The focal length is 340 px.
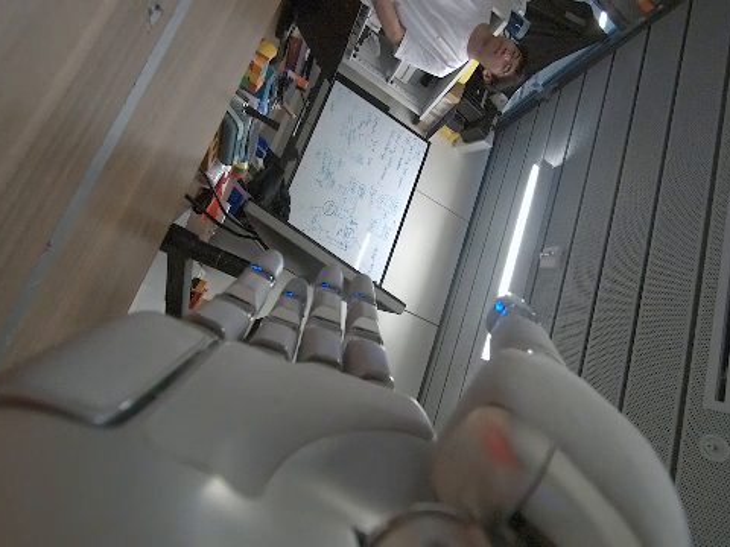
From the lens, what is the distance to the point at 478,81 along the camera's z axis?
2.257 meters

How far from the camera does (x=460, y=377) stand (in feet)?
7.385

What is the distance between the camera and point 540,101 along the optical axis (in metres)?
2.599

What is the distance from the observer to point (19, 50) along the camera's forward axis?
190 millimetres

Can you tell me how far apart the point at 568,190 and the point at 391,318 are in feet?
4.726

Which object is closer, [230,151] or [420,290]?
[230,151]

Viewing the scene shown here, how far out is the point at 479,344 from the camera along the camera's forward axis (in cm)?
218.7

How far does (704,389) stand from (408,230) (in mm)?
1940

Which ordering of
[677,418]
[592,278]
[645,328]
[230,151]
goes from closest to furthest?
[230,151]
[677,418]
[645,328]
[592,278]

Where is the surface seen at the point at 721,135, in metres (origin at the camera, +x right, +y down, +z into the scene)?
(1.491, -0.531, 1.311)

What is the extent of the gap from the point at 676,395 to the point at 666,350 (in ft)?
0.530

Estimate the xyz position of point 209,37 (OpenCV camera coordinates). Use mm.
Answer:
(-173, -246, 401)

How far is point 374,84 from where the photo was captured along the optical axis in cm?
240.5

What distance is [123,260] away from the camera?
1.401 ft

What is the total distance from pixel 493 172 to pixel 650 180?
1.394 metres

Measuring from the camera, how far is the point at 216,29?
414 mm

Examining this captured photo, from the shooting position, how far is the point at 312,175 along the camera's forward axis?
85.23 inches

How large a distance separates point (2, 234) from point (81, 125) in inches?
3.32

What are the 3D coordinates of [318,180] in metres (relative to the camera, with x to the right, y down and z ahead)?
(-0.283, -0.547, 2.179)

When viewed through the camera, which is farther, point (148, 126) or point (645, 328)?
point (645, 328)

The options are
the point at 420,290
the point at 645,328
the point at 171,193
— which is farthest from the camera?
the point at 420,290

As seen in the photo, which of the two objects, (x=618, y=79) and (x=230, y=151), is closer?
(x=230, y=151)

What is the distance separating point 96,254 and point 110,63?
0.177 metres
